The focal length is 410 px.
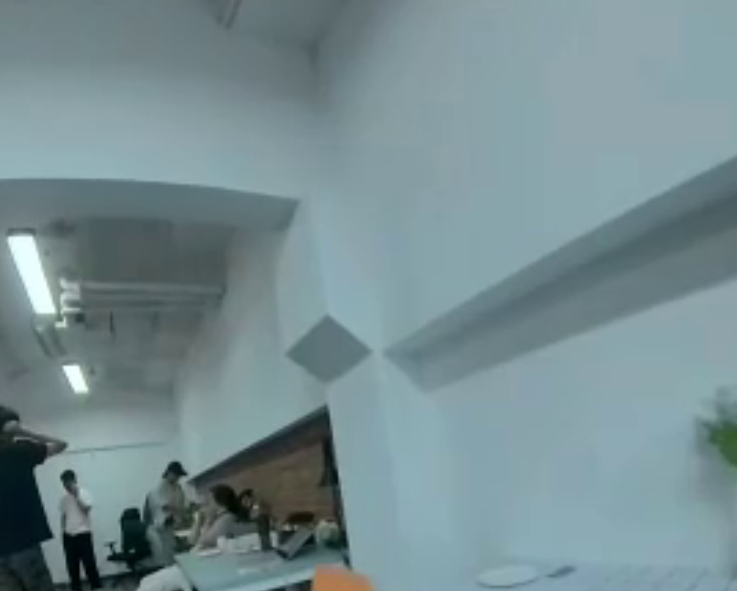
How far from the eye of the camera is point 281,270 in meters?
1.745

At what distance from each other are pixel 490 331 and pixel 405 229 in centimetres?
41.8

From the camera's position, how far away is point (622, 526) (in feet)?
2.524

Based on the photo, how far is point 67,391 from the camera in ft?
16.177

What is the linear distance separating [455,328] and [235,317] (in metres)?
2.298

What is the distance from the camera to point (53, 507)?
4118mm

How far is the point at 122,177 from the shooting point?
4.506 feet

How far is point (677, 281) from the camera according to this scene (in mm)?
805

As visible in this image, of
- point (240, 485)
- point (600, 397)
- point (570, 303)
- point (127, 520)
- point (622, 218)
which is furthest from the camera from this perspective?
point (127, 520)

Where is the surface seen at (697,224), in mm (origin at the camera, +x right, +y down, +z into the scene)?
(674, -195, 788)

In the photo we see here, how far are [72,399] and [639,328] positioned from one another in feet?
20.801

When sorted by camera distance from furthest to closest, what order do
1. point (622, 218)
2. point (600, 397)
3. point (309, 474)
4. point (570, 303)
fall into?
point (309, 474)
point (570, 303)
point (600, 397)
point (622, 218)

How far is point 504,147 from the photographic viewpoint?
1.061 metres

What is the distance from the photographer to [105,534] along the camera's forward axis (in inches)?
166.57

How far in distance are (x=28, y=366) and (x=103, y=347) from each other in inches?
85.16

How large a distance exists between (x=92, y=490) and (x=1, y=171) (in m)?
5.059

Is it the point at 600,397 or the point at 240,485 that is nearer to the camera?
the point at 600,397

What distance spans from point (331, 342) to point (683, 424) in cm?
109.1

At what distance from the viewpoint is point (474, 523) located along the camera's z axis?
1.139m

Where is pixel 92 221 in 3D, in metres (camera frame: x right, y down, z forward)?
(-1.971, -0.660, 2.813)

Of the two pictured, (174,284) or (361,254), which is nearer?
(361,254)

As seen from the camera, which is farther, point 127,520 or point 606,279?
point 127,520

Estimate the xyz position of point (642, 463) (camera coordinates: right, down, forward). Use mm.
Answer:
(617, 325, 779)
